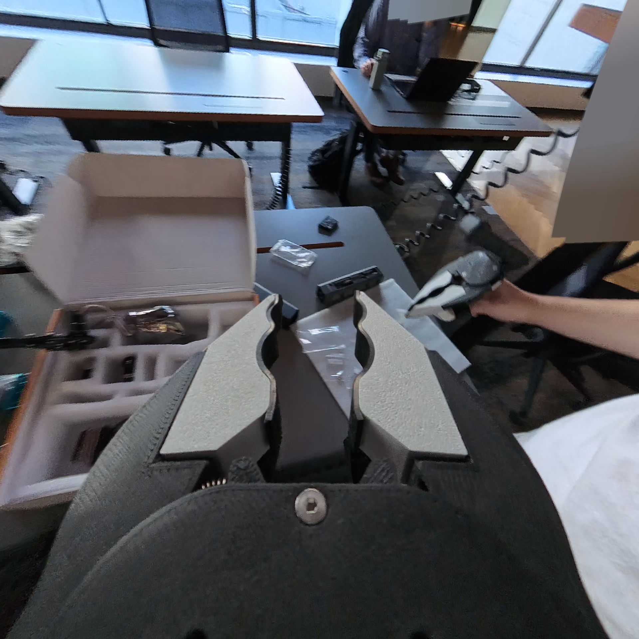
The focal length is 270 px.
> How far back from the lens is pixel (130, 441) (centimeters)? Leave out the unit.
6.6
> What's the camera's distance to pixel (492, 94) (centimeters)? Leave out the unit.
180.8
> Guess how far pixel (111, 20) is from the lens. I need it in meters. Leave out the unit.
2.282
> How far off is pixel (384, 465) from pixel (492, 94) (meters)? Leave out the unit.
2.605
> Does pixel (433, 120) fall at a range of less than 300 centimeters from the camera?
Yes
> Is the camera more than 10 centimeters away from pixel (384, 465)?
No
